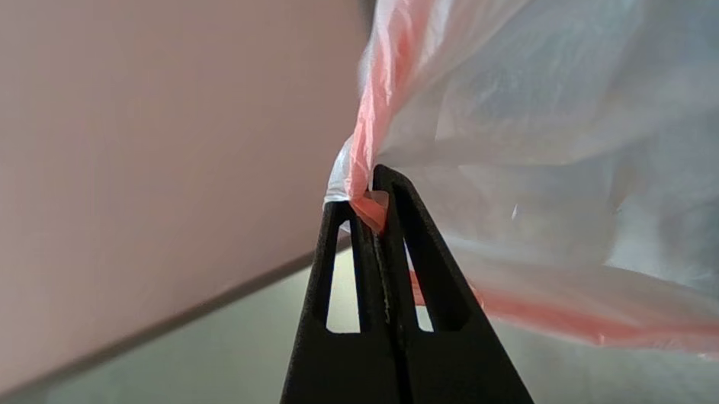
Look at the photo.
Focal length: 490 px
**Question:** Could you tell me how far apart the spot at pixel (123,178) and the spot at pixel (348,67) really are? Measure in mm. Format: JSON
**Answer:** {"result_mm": 369}

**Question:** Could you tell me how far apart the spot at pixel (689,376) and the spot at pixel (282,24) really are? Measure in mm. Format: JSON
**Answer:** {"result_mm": 658}

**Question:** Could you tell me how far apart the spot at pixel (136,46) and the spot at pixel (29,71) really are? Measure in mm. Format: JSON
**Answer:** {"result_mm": 129}

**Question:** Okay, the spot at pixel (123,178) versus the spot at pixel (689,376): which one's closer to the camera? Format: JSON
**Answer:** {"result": "spot at pixel (689,376)"}

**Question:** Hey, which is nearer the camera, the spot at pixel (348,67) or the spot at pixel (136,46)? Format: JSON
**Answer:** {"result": "spot at pixel (136,46)"}

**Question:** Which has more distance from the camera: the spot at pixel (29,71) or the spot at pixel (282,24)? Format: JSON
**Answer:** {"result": "spot at pixel (282,24)"}

